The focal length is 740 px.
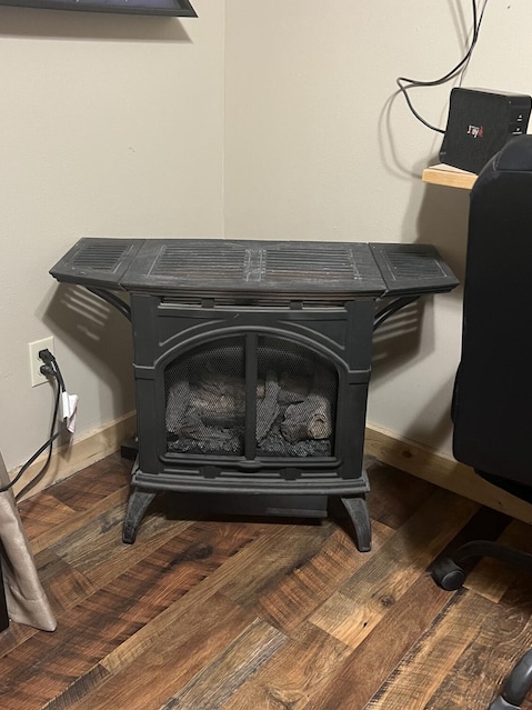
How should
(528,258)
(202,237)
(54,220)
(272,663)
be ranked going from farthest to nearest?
1. (202,237)
2. (54,220)
3. (272,663)
4. (528,258)

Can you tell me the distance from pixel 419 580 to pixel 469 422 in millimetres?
486

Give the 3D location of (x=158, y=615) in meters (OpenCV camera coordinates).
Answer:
(-0.22, 0.52, 1.49)

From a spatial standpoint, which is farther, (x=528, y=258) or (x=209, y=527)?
(x=209, y=527)

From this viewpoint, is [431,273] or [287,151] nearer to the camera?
[431,273]

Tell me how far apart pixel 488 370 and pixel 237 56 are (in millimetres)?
1169

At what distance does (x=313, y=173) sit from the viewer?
1907mm

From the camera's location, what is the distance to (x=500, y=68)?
1540mm

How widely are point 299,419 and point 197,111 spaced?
88 cm

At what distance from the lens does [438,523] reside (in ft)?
5.87

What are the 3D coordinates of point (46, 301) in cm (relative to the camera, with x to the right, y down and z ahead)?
(-52, -13, 173)

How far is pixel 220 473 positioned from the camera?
5.40ft

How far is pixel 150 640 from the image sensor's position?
1430mm

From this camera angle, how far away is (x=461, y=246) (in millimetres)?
1716

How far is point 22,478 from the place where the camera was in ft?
5.89

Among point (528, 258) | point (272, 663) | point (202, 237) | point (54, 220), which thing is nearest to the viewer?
point (528, 258)

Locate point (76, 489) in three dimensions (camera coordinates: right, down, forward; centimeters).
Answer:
(-48, 34, 187)

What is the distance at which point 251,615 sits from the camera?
4.92 ft

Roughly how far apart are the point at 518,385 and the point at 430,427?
0.72m

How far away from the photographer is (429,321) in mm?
1818

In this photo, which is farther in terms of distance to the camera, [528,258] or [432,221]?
[432,221]

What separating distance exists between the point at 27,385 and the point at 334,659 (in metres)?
0.92

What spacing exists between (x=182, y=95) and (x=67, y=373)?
774 millimetres
